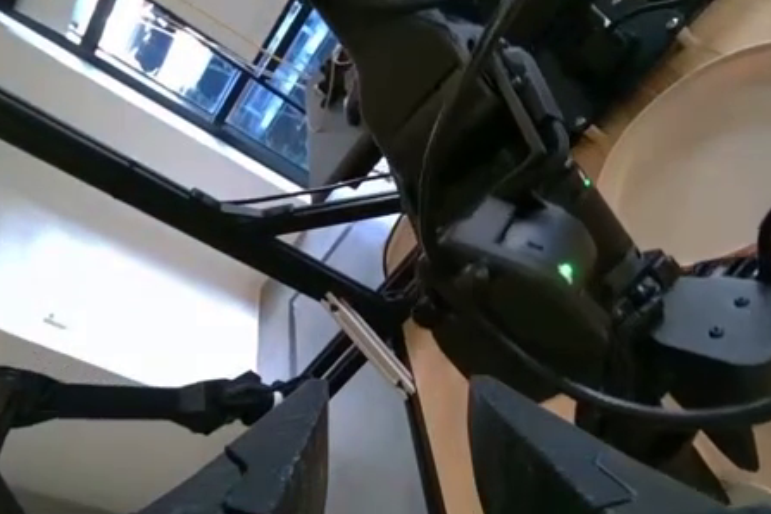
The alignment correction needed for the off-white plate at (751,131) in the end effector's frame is 29 cm right and 3 cm up.
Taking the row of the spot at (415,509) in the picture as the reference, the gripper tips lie above it.
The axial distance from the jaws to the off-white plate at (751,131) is 34 cm.
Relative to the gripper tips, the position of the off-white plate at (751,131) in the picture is higher.
